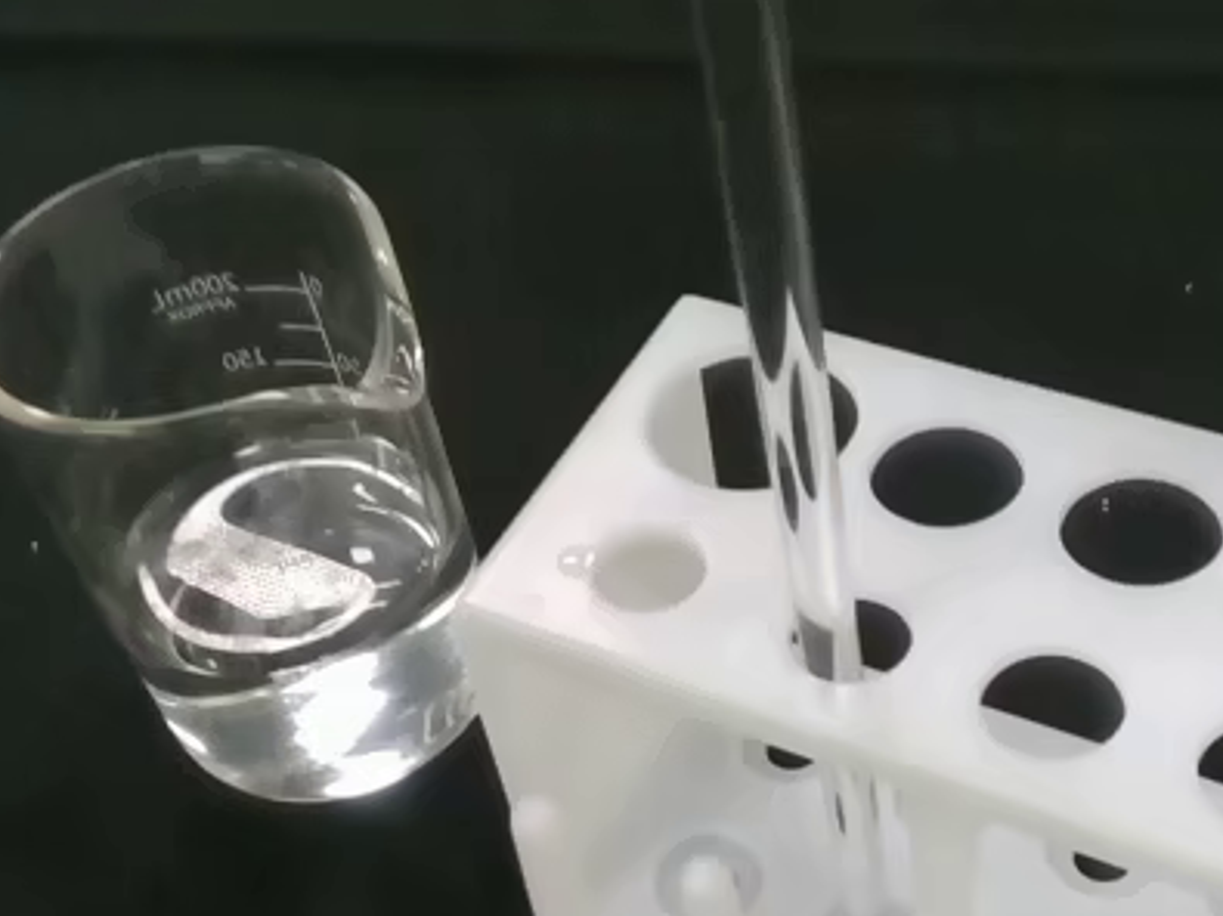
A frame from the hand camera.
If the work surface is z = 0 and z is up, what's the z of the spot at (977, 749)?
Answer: ~3.5 inches
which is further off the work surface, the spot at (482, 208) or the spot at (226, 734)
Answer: The spot at (226, 734)
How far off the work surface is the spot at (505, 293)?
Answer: ~0.0 inches
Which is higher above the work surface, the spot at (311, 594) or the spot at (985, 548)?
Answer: The spot at (985, 548)
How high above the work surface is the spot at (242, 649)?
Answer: ~1.7 inches
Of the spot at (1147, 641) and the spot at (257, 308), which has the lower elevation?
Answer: The spot at (257, 308)
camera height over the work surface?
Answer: ~11.1 inches
